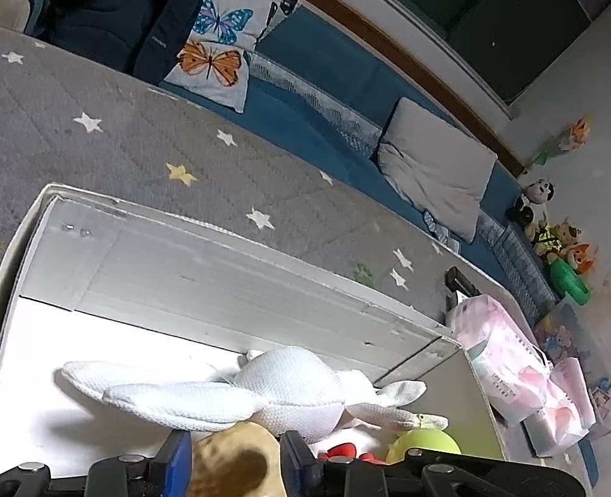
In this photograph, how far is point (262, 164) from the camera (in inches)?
17.79

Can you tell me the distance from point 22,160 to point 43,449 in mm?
191

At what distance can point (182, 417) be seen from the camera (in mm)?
163

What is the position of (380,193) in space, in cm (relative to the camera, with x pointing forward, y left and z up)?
(173.0, -28.6, 21.4)

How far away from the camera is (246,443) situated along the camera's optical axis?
6.15 inches

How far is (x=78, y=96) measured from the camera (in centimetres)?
33.9

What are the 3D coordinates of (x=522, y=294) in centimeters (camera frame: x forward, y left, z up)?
(209.8, -109.2, -18.5)

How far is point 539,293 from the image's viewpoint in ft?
6.67

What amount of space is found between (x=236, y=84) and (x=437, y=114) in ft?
3.60

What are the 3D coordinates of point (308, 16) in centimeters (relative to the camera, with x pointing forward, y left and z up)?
(163.5, -4.0, 91.7)

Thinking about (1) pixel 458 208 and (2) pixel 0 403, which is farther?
(1) pixel 458 208

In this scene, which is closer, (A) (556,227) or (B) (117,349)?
(B) (117,349)

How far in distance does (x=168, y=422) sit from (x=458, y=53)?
9.877 feet

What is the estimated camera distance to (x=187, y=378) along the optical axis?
0.720 feet

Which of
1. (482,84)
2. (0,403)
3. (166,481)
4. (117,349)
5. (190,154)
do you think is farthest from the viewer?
(482,84)

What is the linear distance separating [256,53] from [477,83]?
165.3 cm

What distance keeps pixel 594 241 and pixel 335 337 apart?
240.9cm

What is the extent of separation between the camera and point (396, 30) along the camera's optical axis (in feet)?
7.57

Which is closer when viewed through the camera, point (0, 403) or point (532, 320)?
point (0, 403)

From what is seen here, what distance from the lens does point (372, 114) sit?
196.4 cm

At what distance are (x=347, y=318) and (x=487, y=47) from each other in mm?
2990

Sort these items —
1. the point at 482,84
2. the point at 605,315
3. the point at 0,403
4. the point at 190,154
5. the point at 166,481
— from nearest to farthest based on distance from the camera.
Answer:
the point at 166,481, the point at 0,403, the point at 190,154, the point at 605,315, the point at 482,84

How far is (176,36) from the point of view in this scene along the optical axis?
1.05 meters
